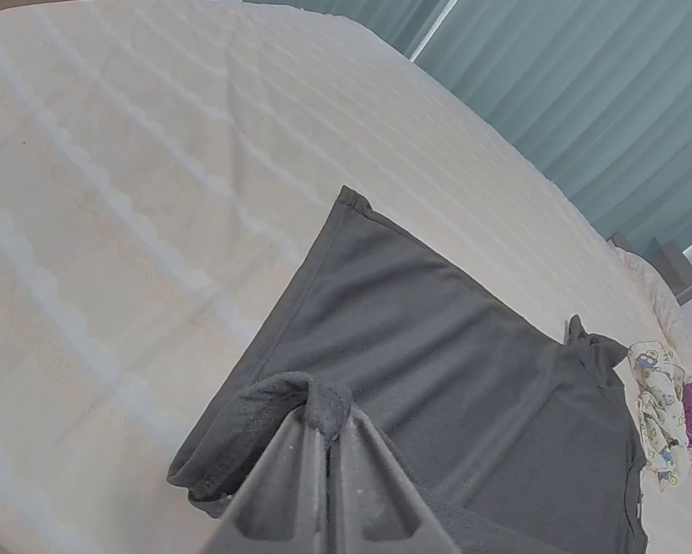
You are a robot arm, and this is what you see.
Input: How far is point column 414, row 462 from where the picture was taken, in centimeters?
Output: 20.8 cm
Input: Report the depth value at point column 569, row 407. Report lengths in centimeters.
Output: 35.0 cm
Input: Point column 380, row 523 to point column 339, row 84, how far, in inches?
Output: 24.8 in
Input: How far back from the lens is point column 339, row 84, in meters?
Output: 0.544 m
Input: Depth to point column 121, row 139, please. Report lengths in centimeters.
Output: 22.6 cm
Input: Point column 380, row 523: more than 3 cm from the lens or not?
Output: yes
